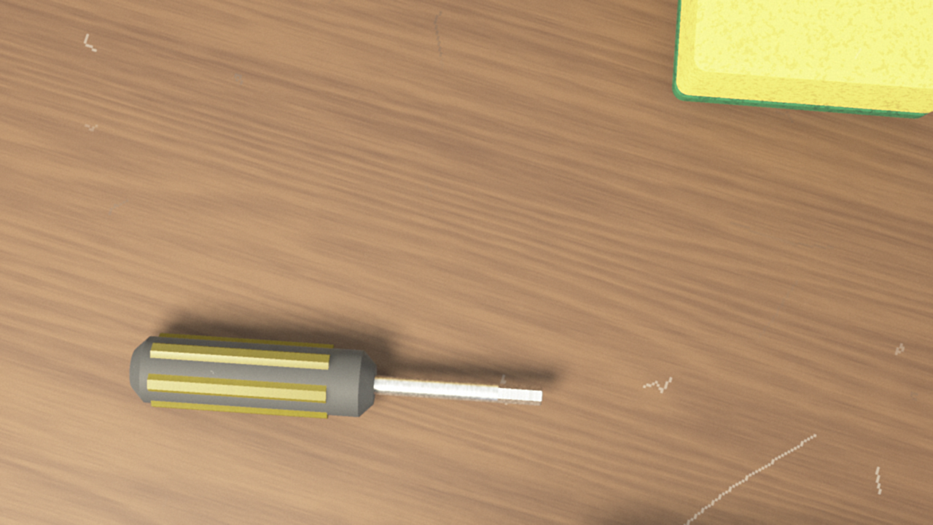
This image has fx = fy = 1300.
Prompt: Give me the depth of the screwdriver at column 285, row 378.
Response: approximately 11.2 in

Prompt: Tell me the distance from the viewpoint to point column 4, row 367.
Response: approximately 11.9 in

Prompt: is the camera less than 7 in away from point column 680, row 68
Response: nope

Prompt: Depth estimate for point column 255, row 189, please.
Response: approximately 12.0 in

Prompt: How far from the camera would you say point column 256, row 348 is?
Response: approximately 11.4 in

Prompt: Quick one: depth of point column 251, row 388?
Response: approximately 11.2 in

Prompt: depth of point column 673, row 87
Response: approximately 12.0 in

